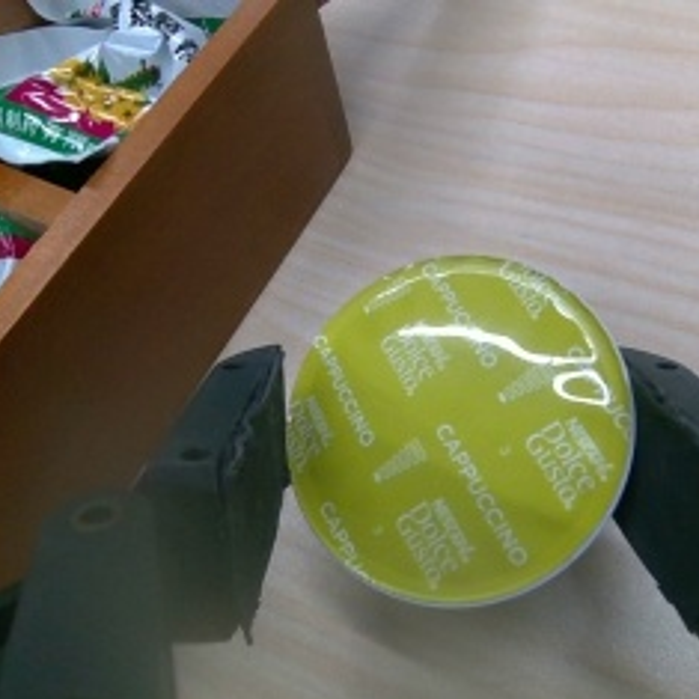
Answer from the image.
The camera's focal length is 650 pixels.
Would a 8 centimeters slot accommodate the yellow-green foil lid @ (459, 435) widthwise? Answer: Yes.
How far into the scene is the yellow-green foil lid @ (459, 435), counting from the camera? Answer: 85 millimeters or so.
